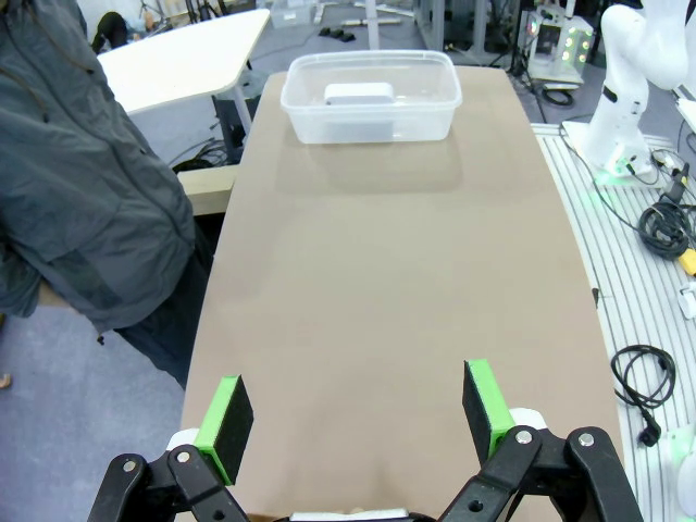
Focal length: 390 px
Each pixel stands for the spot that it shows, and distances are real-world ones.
- Report the point-to-point distance between point [661, 467] and point [240, 362].
- 73.6 cm
- Report the point-to-point distance between point [364, 383] and point [323, 363].
- 6.1 cm
- Report the point-to-point distance between point [318, 177] and point [421, 268].
- 25.7 cm
- Find the depth of point [661, 467].
- 47.4 cm
- Depth-wise, which is further back, point [240, 362] or point [318, 177]?
- Point [318, 177]
- Estimate the camera's range to point [323, 363].
- 51.2 cm
- Point [421, 268] is how far from the camera?
- 58.0 cm
